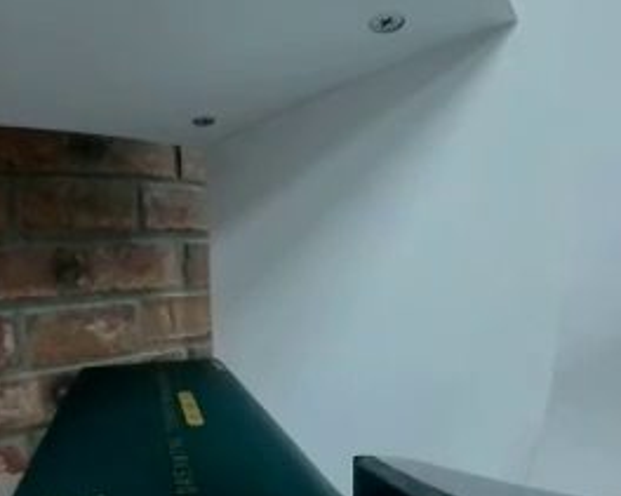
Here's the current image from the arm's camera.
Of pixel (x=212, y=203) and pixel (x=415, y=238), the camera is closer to pixel (x=415, y=238).
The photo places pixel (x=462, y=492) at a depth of 83 mm.
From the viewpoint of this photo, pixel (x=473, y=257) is 164 mm away.
